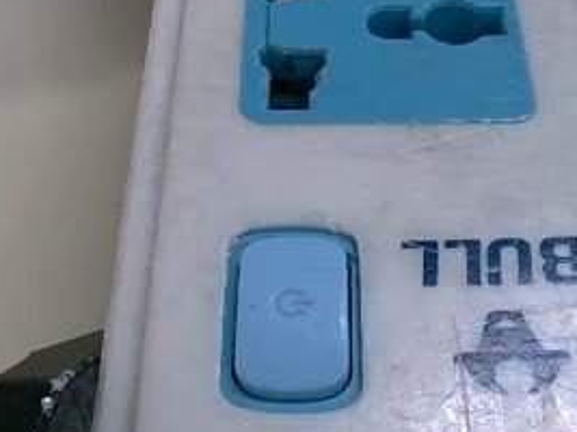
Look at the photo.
Ignore everything else; how wide is the blue switch? Tell me briefly.

About 1.1 centimeters, judging by the image.

I'd like the distance from the camera to the power strip. Tell me briefly.

Around 7.7 centimeters.

Estimate the true distance between the power strip seen at (398, 363) and the blue switch seen at (292, 292). Tell me briefly.

About 1.2 centimeters, straight-line.

